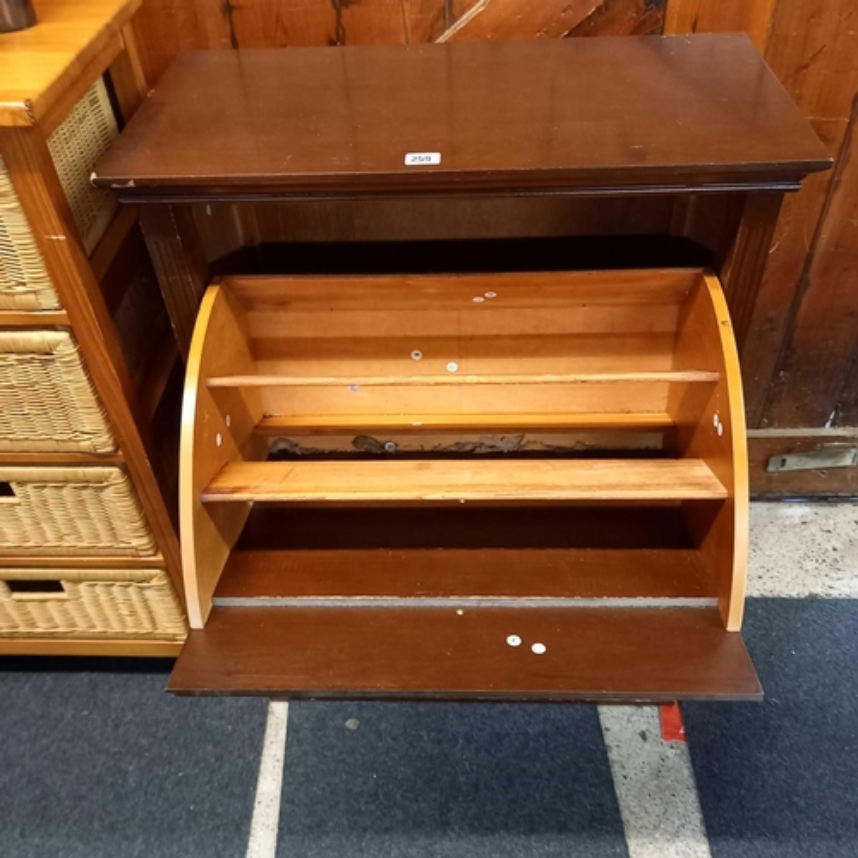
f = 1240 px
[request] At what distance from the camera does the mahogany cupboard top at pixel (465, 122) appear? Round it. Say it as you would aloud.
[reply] one hundred twenty-six centimetres
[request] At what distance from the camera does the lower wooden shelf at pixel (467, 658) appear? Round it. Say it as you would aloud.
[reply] one hundred twenty-eight centimetres
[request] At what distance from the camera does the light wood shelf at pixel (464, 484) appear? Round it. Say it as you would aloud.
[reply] one hundred thirty centimetres
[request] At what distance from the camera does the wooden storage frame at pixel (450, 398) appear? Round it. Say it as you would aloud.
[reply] one hundred fifty-two centimetres
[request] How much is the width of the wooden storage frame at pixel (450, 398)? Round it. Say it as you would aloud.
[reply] sixty-four centimetres
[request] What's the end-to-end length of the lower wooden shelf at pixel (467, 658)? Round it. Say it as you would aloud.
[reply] fifty-nine centimetres
